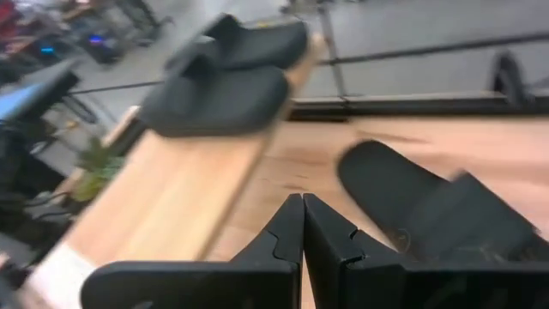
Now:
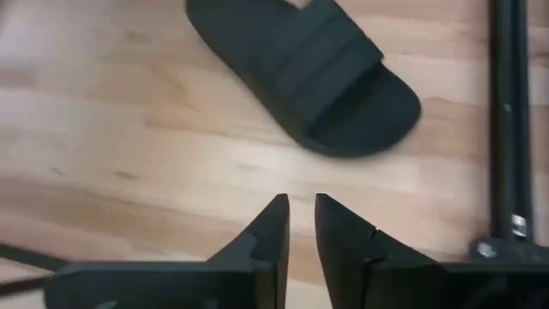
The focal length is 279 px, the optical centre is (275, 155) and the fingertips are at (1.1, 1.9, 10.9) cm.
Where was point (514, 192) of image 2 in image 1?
out of view
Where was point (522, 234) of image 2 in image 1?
out of view
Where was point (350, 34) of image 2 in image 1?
[498, 209]
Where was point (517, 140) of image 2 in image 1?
out of view
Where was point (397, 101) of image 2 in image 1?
out of view
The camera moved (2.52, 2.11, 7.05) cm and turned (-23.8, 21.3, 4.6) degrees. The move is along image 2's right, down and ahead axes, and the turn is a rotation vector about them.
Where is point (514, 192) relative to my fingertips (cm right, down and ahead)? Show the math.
Same point in image 1: out of view, so can't triangulate
Depth ≈ 21.1 cm
Right of the camera ≈ 18.3 cm
Down from the camera ≈ 2.8 cm
From the fingertips = (right, down, depth) − fingertips = (18.3, 2.8, 21.1) − (1.1, 1.9, 10.9) = (17.2, 0.9, 10.2) cm
Between the fingers? no
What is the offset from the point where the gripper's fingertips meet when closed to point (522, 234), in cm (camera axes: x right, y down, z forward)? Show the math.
Same point in image 1: out of view, so can't triangulate
Depth ≈ 20.0 cm
Right of the camera ≈ 18.0 cm
Down from the camera ≈ 5.7 cm
From the fingertips = (right, down, depth) − fingertips = (18.0, 5.7, 20.0) − (1.1, 1.9, 10.9) = (16.9, 3.8, 9.1) cm
Between the fingers? no
